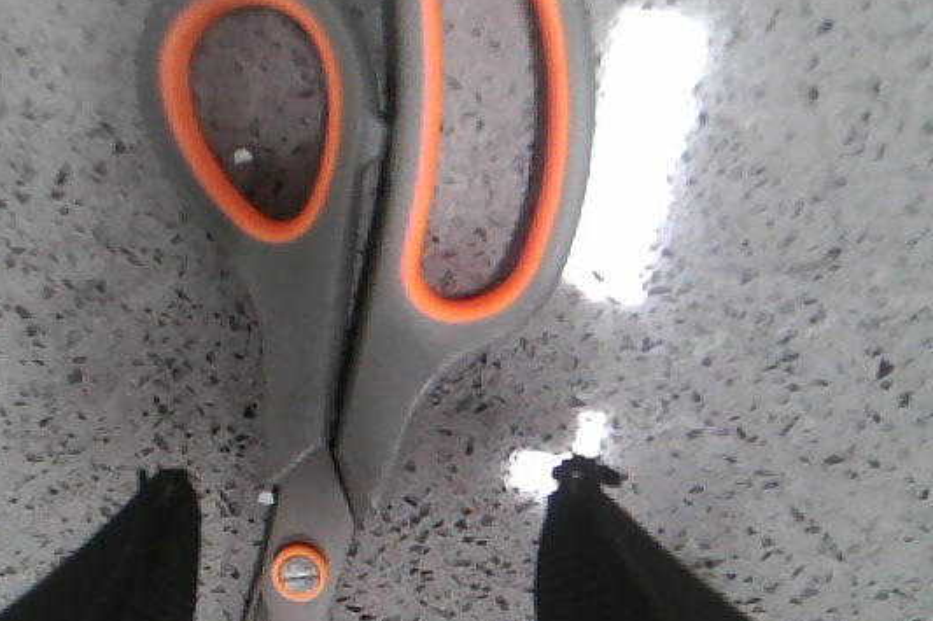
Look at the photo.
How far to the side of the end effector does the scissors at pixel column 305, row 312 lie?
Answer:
Just about 1.1 cm to the left.
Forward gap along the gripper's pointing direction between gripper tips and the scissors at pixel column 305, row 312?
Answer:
Approx. 4.4 cm.
